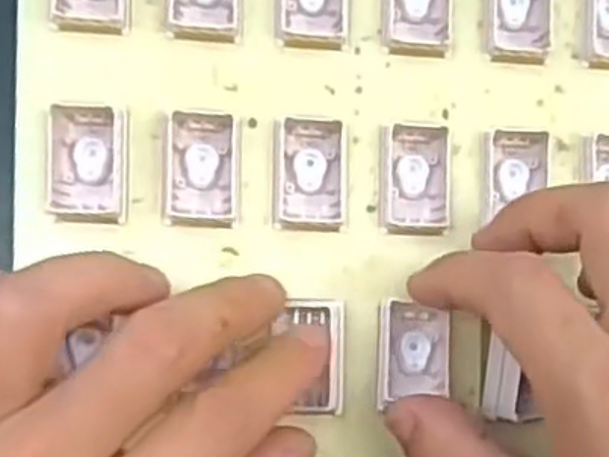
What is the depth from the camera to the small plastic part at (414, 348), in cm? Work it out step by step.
Edges: (387, 300), (386, 407)
Real span across the line of sight ≈ 3.2 cm
Span in the image = √((387 - 386)² + (407 - 300)²) = 107 px
Focal length ≈ 950 px
Depth = focal length · real span / span in the image = 950 · 3.2 / 107 = 28.4 cm
